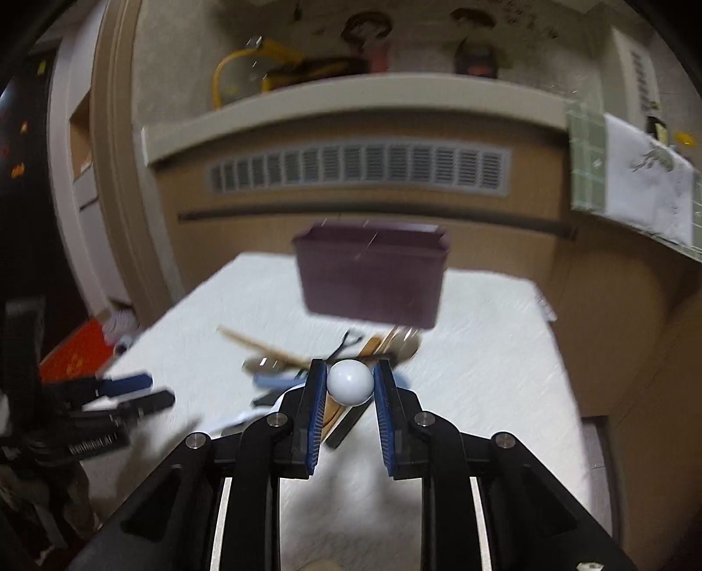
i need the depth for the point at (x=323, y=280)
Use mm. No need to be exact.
about 329 mm
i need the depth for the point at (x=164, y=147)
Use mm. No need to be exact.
about 447 mm
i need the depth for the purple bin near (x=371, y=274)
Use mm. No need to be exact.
about 303 mm
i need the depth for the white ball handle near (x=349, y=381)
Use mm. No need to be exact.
about 116 mm
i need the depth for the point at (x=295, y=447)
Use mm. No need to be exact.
about 68 mm
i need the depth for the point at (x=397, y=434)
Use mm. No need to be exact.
about 72 mm
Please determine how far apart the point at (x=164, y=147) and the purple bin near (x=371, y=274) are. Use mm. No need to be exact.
about 579 mm
